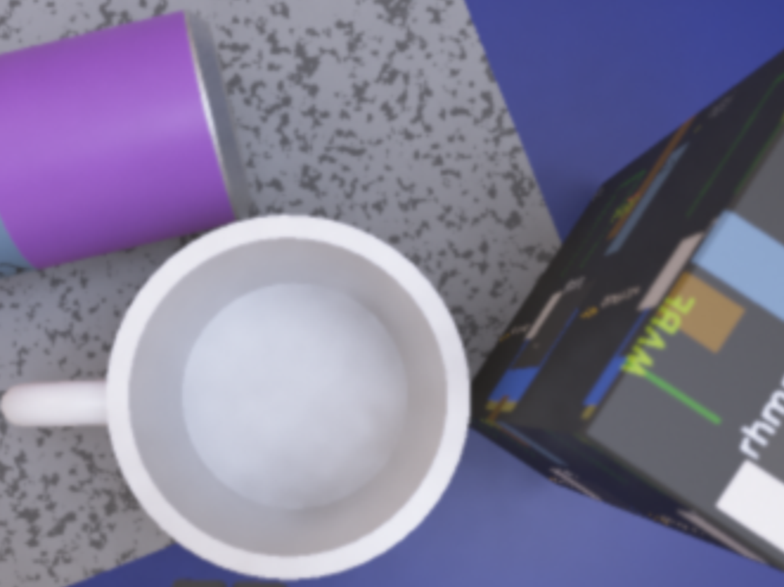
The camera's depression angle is 82 degrees.
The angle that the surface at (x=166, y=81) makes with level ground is 5 degrees.
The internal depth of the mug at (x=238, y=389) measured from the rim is 58mm.
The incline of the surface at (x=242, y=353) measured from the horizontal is 0 degrees.
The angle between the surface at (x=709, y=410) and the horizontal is 0 degrees.
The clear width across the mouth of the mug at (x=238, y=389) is 68mm.
